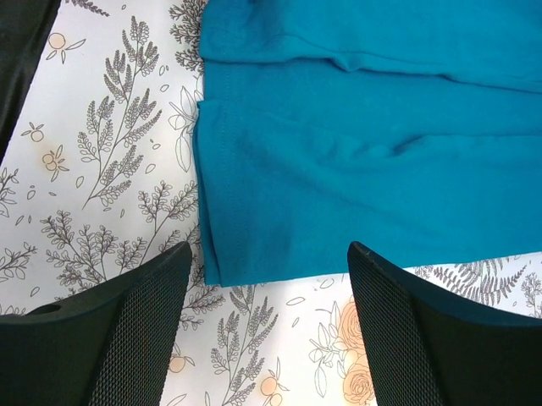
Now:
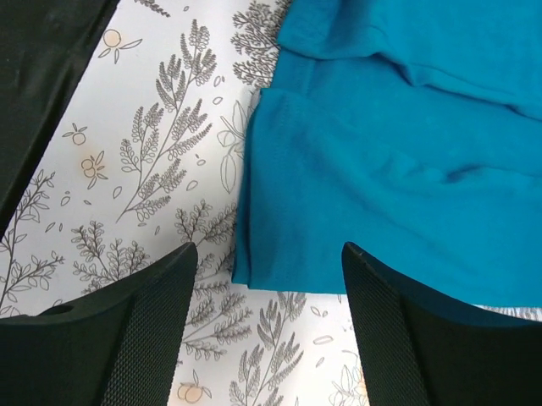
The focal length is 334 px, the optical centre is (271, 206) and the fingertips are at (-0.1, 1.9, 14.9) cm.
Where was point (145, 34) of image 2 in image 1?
[88, 34]
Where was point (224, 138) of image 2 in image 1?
[175, 121]
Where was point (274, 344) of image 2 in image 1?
[249, 309]
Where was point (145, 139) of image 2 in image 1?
[100, 131]
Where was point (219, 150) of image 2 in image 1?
[172, 134]
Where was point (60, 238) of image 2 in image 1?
[30, 229]
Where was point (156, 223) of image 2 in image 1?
[120, 207]
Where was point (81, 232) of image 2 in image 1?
[50, 222]
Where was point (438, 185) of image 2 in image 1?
[384, 160]
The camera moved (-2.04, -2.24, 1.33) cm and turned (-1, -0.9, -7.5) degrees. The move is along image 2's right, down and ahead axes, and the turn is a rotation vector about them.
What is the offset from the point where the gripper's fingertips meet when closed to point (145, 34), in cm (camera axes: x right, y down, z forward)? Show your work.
In image 1: (88, 34)
Lens distortion: small
With the camera's turn undone = (88, 34) rotated by (1, 0.9, 7.5) degrees = (117, 6)
Parallax in x = 117 − 145 = -28 px
Pixels from centre = 117 − 271 = -154 px
Depth = (focal length × move right − pixels from centre × move ahead) ÷ parallax = (334 × (-2.04) − (-154) × 1.33) ÷ (-28) = (-681.36 − (-204.82)) ÷ (-28) = -476.54 ÷ (-28) = 17.0 cm
Right of the camera ≈ -6.5 cm
Down from the camera ≈ -8.9 cm
Offset = (right, down, depth) − fingertips = (-6.5, -8.9, 17.0) − (-0.1, 1.9, 14.9) = (-6.4, -10.8, 2.1) cm
Between the fingers? no
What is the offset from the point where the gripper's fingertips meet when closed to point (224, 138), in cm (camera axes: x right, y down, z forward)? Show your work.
In image 1: (175, 121)
Lens distortion: small
With the camera's turn undone = (175, 121) rotated by (1, 0.9, 7.5) degrees = (192, 104)
Parallax in y = 104 − 138 = -34 px
Pixels from centre = 104 − 206 = -102 px
Depth = (focal length × move down − pixels from centre × move ahead) ÷ parallax = (334 × (-2.24) − (-102) × 1.33) ÷ (-34) = (-748.16 − (-135.66)) ÷ (-34) = -612.5 ÷ (-34) = 18.0 cm
Right of the camera = (x − centre x) × depth ÷ focal length = (224 − 271) × 18.0 ÷ 334 = -2.5 cm
Down from the camera = (y − centre y) × depth ÷ focal length = (138 − 206) × 18.0 ÷ 334 = -3.7 cm
Offset = (right, down, depth) − fingertips = (-2.5, -3.7, 18.0) − (-0.1, 1.9, 14.9) = (-2.4, -5.6, 3.1) cm
Between the fingers? no
